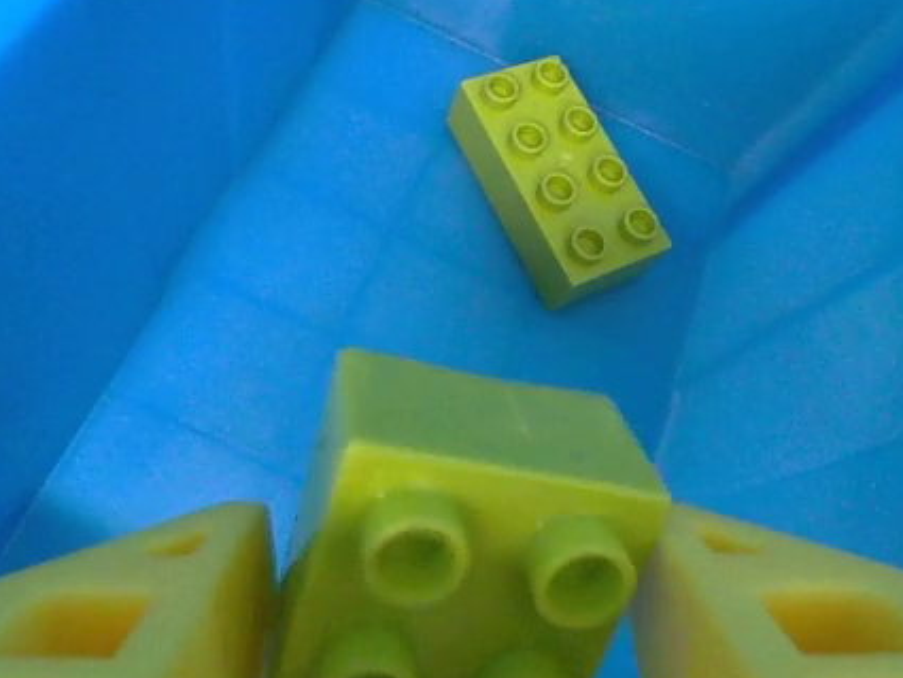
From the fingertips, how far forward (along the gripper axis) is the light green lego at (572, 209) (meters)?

About 0.126 m, forward only.

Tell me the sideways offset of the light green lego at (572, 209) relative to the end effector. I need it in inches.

That's 1.3 in right.

